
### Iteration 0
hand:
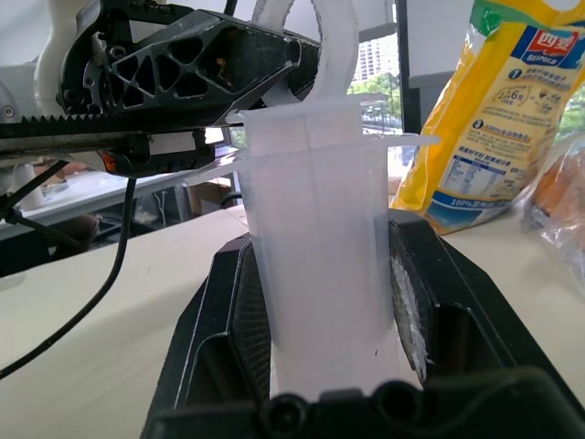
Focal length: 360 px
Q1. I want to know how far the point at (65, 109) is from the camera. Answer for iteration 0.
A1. 5.2 inches


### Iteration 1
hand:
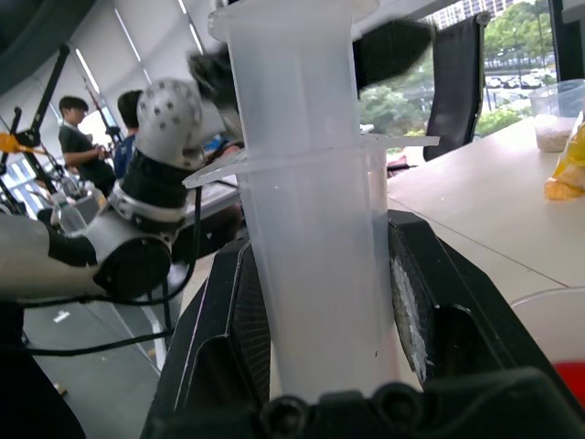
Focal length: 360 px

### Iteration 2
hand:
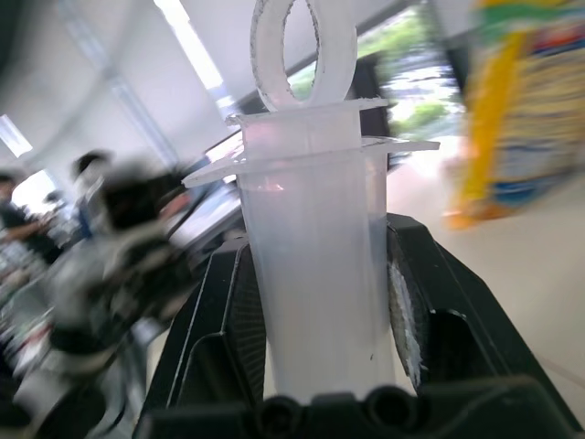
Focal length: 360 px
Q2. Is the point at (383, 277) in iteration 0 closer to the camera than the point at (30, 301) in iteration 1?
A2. Yes

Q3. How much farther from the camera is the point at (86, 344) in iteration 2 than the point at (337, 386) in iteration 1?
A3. 9.5 inches

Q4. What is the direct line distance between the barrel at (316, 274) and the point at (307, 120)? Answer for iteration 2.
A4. 1.3 inches

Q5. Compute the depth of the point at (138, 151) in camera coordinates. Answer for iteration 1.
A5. 11.7 inches

